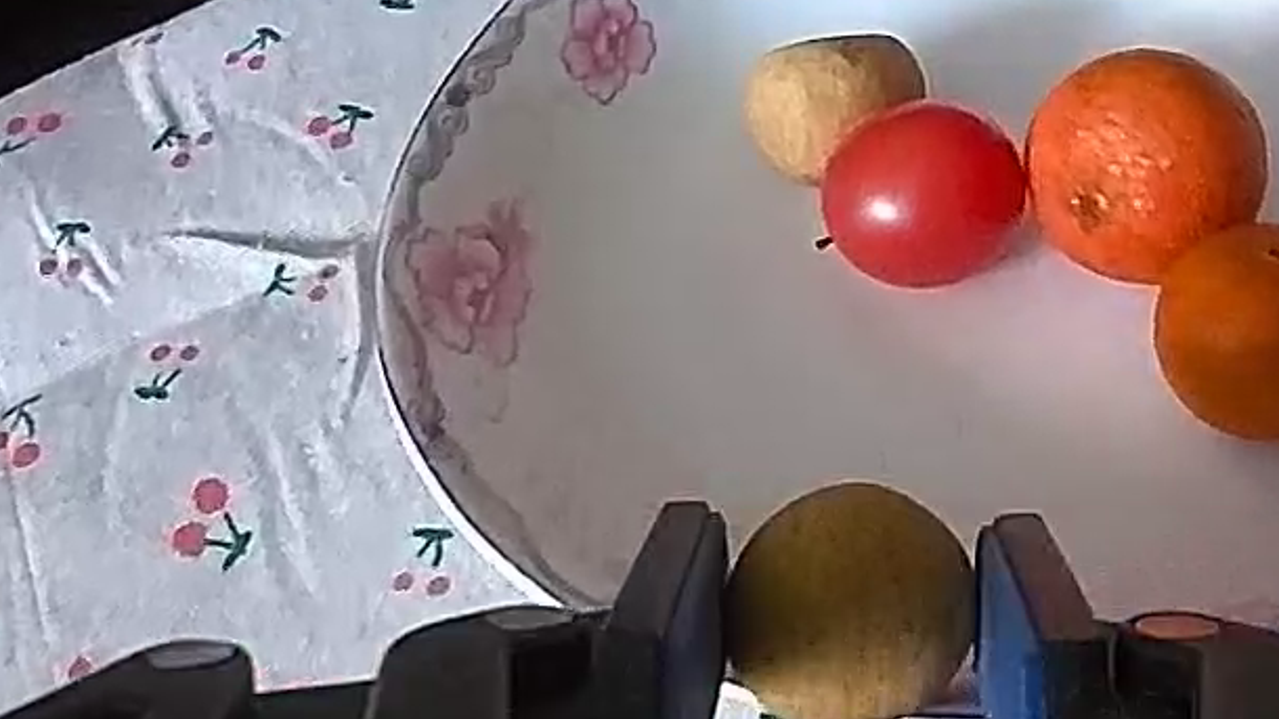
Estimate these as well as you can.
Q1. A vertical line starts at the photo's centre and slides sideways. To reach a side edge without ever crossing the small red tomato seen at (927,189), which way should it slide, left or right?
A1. left

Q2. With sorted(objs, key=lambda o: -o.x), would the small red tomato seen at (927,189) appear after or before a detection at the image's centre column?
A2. before

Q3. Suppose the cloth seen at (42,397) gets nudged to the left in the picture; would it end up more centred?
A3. no

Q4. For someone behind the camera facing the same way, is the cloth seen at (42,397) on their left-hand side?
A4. yes

